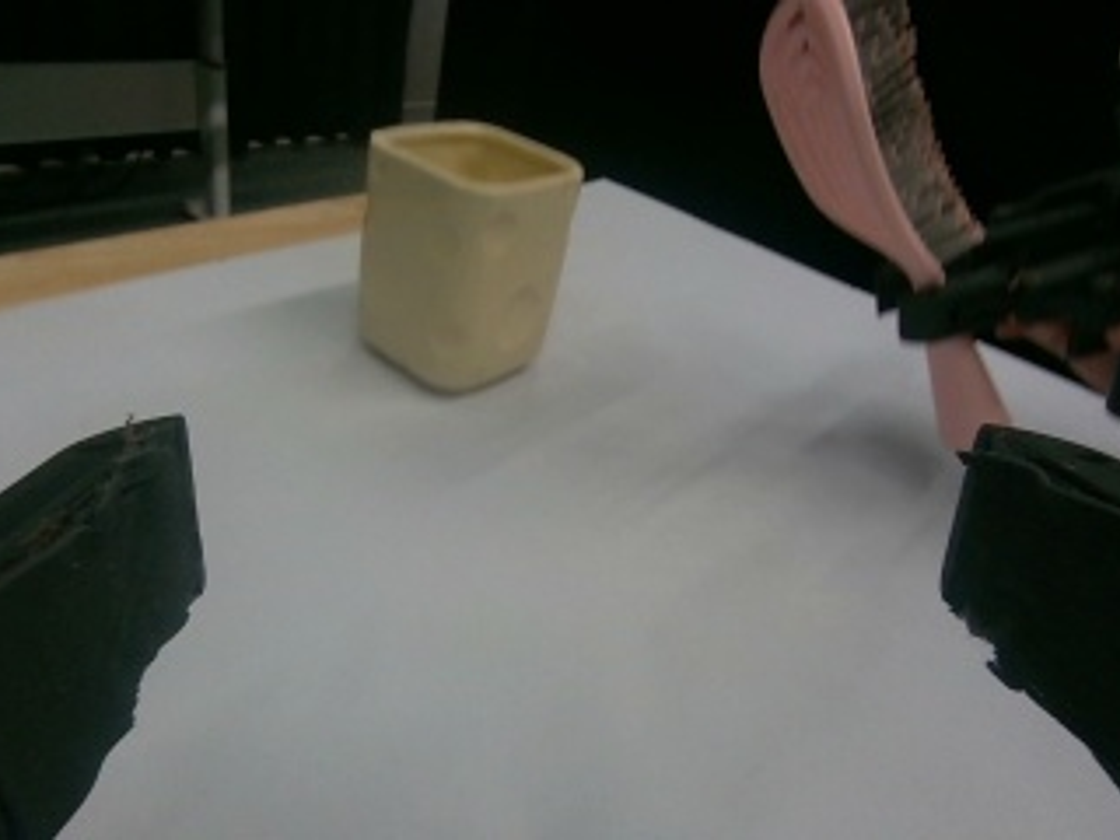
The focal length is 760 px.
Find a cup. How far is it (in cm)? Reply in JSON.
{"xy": [470, 187], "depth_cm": 31.9}
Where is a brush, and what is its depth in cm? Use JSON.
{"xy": [838, 68], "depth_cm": 25.2}
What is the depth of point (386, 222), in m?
0.35
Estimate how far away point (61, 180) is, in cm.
198.2
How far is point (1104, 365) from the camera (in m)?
0.34
